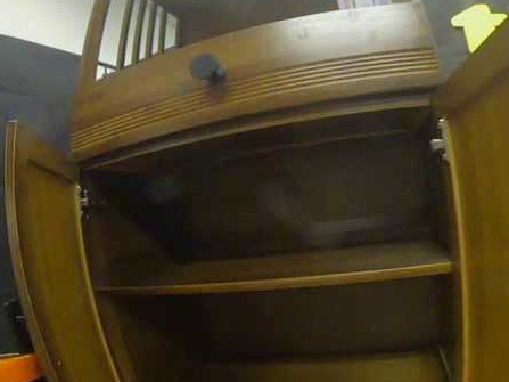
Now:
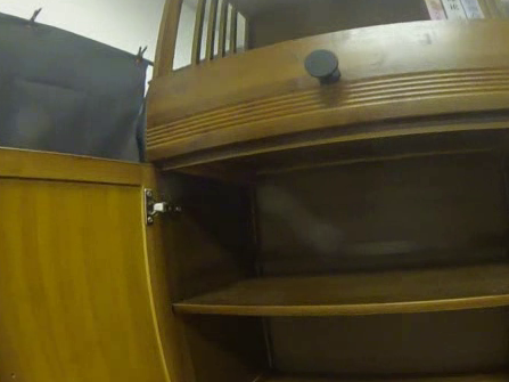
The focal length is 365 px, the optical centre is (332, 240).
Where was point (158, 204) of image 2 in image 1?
[84, 200]
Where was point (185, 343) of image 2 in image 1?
[117, 327]
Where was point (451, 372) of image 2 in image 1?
[377, 349]
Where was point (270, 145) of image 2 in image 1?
[168, 142]
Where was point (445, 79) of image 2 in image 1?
[327, 68]
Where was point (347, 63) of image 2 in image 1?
[233, 62]
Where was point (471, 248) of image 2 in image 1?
[388, 227]
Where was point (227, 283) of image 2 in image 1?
[156, 269]
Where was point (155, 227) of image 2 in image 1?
[83, 221]
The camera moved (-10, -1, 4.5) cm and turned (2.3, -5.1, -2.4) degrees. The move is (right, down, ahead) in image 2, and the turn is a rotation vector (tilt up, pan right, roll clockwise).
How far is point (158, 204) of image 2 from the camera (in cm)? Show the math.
Same point in image 1: (84, 200)
Lens distortion: too large to triangulate
Depth by eye ≈ 46.5 cm
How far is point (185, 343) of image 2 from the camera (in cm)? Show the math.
Same point in image 1: (117, 327)
Lens distortion: too large to triangulate
Depth by eye ≈ 50.4 cm
